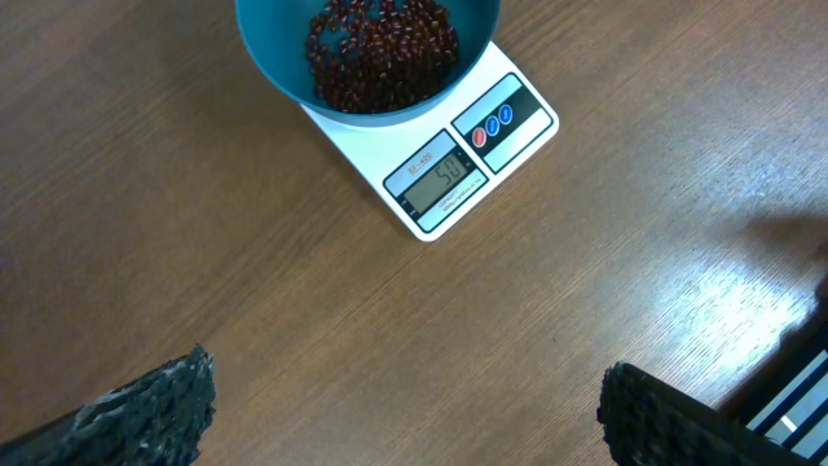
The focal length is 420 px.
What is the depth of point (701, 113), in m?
0.359
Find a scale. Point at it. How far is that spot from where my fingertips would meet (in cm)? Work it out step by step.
Where the fingertips would meet: at (410, 382), depth ≈ 9.5 cm
Scale: at (435, 161), depth ≈ 33.5 cm
Ahead = object depth − fingertip depth = 33.5 − 9.5 = 24.0 cm
Right of the fingertips ≈ 1.7 cm
Down from the fingertips ≈ -9.1 cm
Total distance = √(ahead² + right² + down²) = √(24.0² + 1.7² + (-9.1)²) = 25.7 cm
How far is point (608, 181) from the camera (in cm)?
35.3
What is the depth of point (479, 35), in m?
0.282
